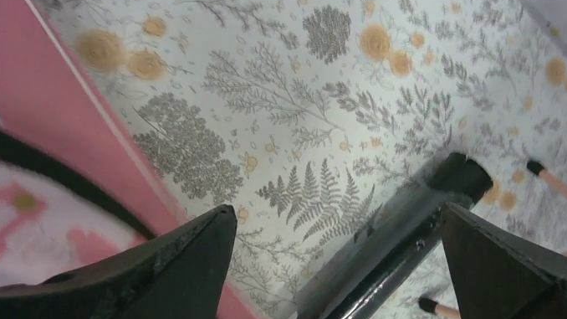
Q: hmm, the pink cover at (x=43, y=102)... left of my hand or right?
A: My answer: left.
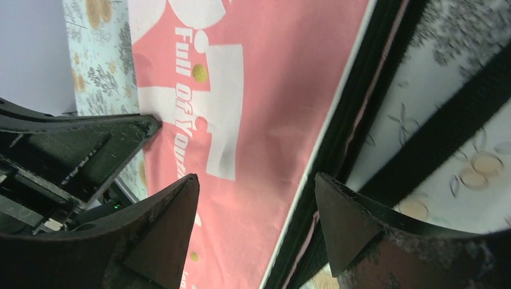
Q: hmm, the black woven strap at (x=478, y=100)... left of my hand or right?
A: My answer: right.
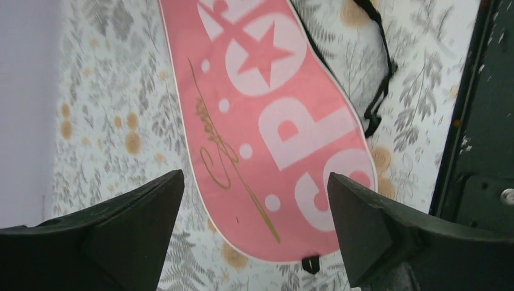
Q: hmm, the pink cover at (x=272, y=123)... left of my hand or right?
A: My answer: right.
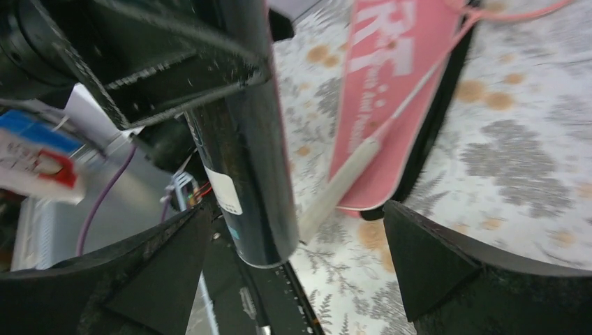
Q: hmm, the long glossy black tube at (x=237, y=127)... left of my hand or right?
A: My answer: left.
